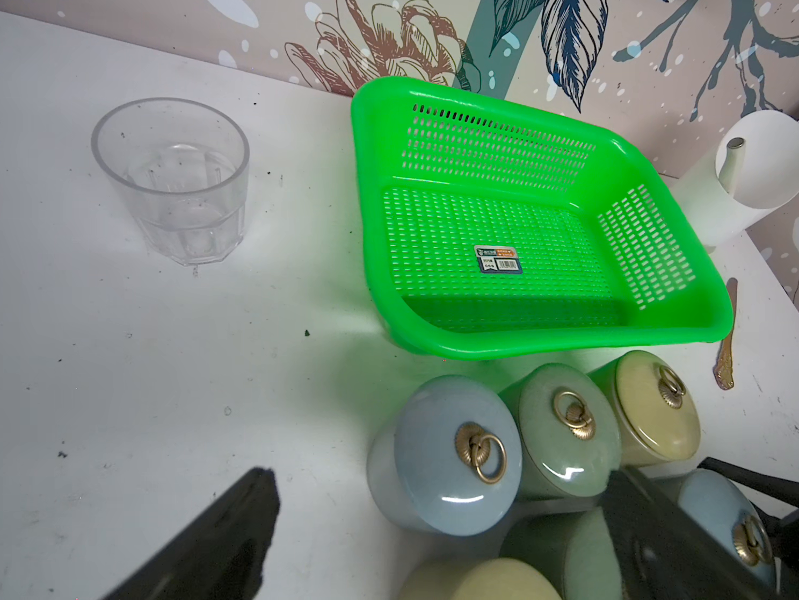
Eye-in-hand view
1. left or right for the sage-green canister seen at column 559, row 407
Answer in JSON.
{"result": "right"}
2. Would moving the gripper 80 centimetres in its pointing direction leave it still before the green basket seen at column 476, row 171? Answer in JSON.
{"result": false}
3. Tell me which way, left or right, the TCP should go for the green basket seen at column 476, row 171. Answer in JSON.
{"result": "right"}
